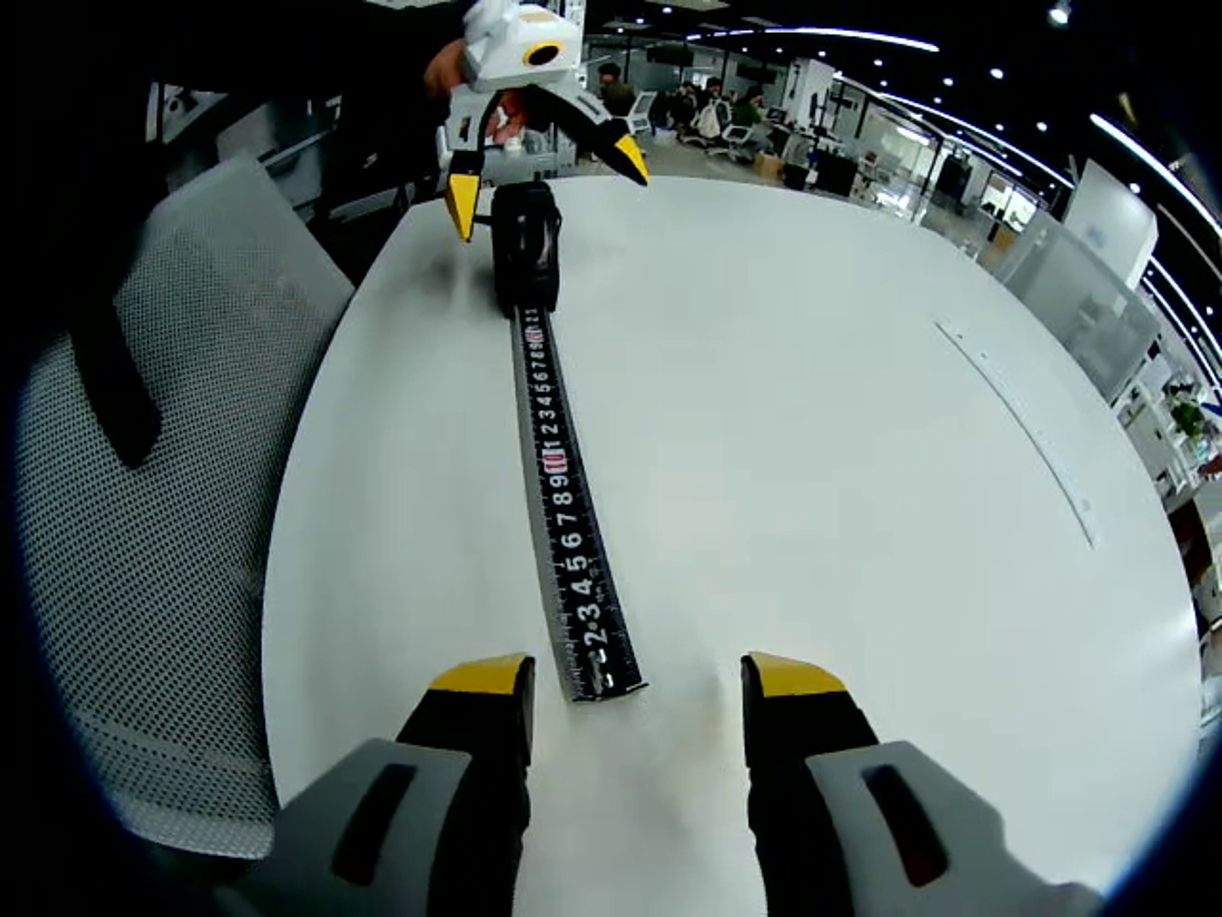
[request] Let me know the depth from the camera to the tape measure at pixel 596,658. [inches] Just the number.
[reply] 5.0
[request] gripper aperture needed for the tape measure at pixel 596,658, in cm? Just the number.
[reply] 2.7
